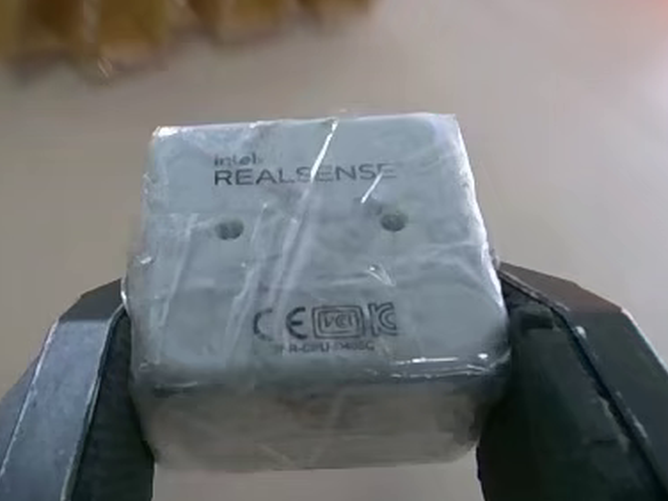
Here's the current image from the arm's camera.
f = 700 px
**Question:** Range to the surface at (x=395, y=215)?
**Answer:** about 8.8 cm

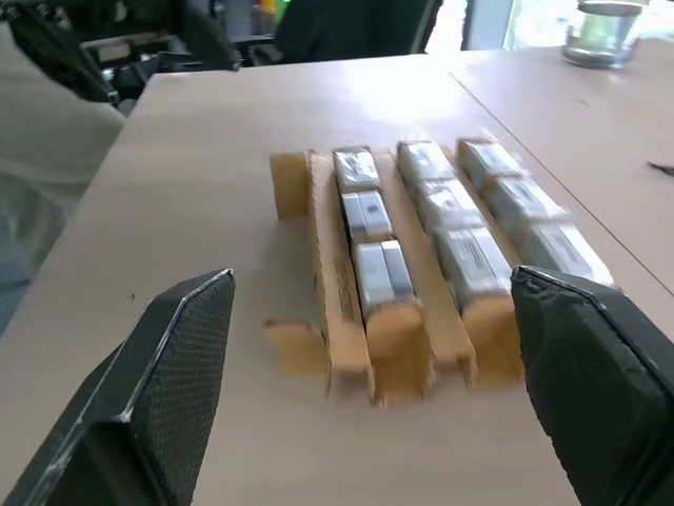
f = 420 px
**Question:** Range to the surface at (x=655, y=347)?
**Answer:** about 6.1 cm

